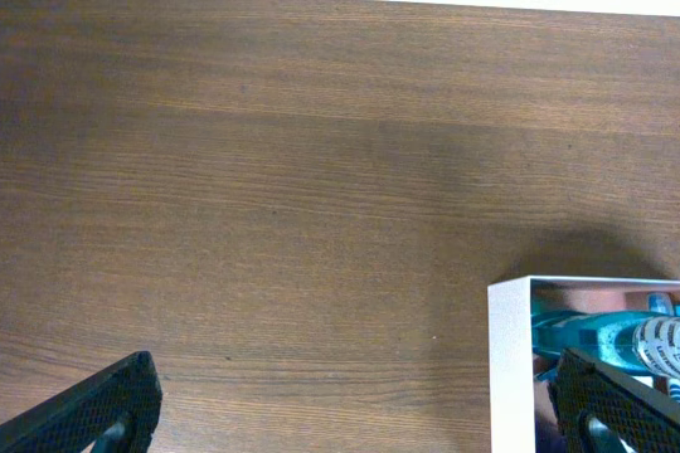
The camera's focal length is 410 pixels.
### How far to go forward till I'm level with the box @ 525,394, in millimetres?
133 millimetres more.

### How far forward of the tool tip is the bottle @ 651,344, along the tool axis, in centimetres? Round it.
The bottle @ 651,344 is 10 centimetres ahead.

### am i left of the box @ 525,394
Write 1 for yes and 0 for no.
1

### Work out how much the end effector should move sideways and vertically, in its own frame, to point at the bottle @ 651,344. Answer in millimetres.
Move the gripper 163 millimetres right and 86 millimetres down.

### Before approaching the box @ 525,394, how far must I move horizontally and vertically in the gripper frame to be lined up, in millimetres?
The in-plane displacement from the gripper axis to the box @ 525,394 amounts to 116 millimetres right and 158 millimetres down.

